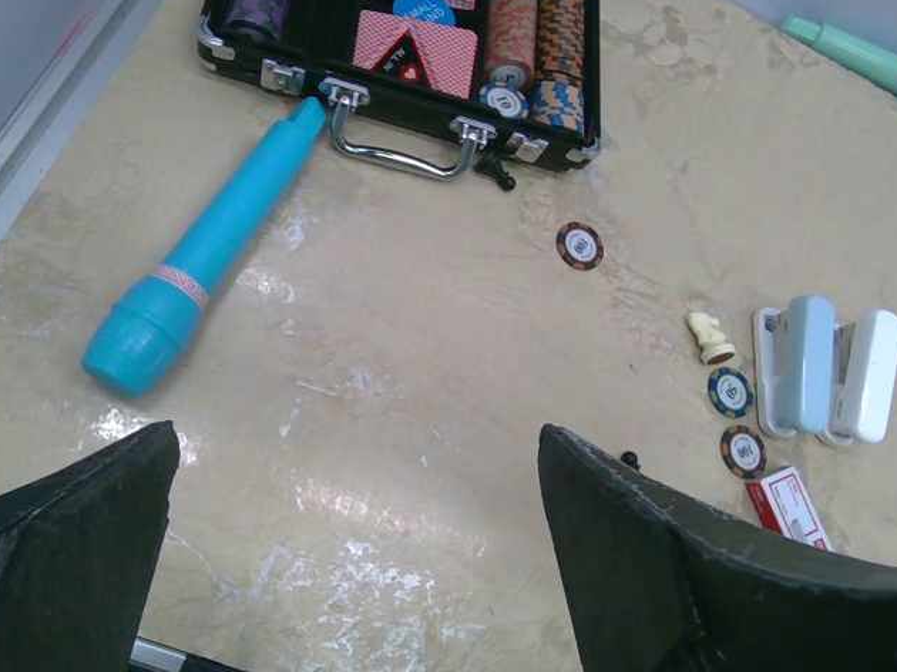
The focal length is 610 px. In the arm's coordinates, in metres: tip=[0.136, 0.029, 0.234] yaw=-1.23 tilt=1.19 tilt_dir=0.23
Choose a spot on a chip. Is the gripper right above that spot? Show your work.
Chip: pixel (743, 452)
Spot straight below the gripper: (273, 500)
Error right in the image ≈ 0.343 m
Error up in the image ≈ 0.041 m
Image right, in the arm's axes = (cos(yaw), sin(yaw)) = (cos(-1.23), sin(-1.23)) = (0.334, -0.942)
Image up, in the arm's axes = (-sin(yaw), cos(yaw)) = (0.942, 0.334)
Move = error right × image right + error up × image up = 0.343 × (0.334, -0.942) + 0.041 × (0.942, 0.334) = (0.153, -0.309) m
New position = tip + move = (0.136, 0.029) + (0.153, -0.309) = (0.289, -0.280) m
Length of the move = √(0.153² + (-0.309)²) = 0.345 m
Lined up (within 0.02 m)? 0.345 ≥ 0.02, so no
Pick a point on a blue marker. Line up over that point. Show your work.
Blue marker: pixel (144, 333)
Spot straight below the gripper: (273, 500)
Error right in the image ≈ -0.077 m
Error up in the image ≈ 0.080 m
Image right, in the arm's axes = (cos(yaw), sin(yaw)) = (cos(-1.23), sin(-1.23)) = (0.334, -0.942)
Image up, in the arm's axes = (-sin(yaw), cos(yaw)) = (0.942, 0.334)
Move = error right × image right + error up × image up = -0.077 × (0.334, -0.942) + 0.080 × (0.942, 0.334) = (0.050, 0.099) m
New position = tip + move = (0.136, 0.029) + (0.050, 0.099) = (0.186, 0.128) m
Length of the move = √(0.050² + 0.099²) = 0.111 m
Lined up before the move (within 0.02 m)? 0.111 ≥ 0.02, so no
